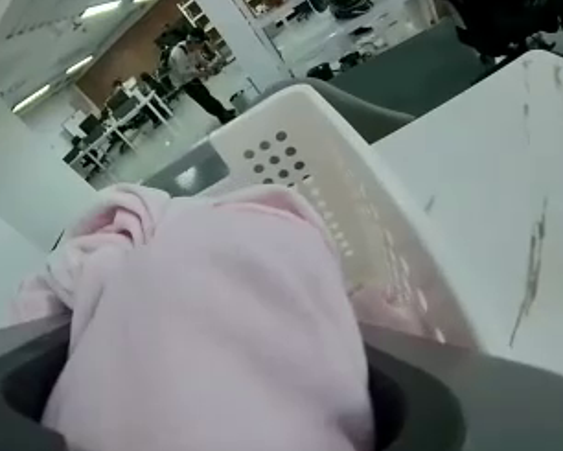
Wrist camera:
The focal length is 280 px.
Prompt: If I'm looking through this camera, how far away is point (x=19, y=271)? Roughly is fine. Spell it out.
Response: Seven hundred eighty millimetres.

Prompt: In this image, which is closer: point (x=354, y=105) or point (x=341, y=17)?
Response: Point (x=354, y=105).

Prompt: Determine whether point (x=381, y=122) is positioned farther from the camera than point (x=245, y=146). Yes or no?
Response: Yes.

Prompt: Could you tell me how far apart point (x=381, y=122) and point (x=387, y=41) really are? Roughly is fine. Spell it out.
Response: Two thousand three hundred thirty-five millimetres.

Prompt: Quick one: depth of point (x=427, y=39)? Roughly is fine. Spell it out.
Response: One thousand nine hundred sixty-nine millimetres.

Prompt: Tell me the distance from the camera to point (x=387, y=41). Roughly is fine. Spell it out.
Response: Two thousand two hundred eighty-five millimetres.

